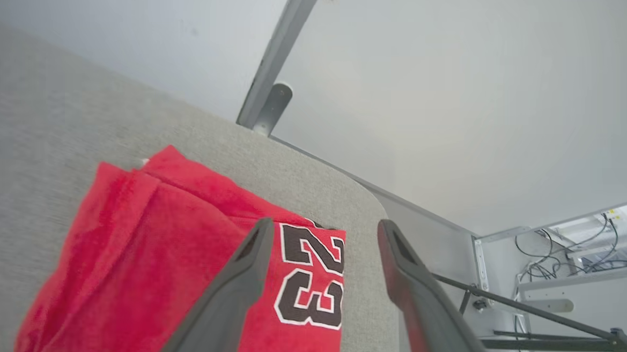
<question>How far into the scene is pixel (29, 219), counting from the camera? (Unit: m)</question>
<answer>0.184m.</answer>
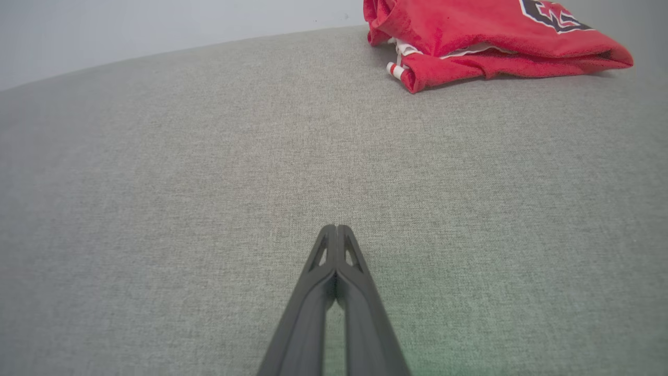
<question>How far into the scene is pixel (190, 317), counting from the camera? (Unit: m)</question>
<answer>0.131m.</answer>
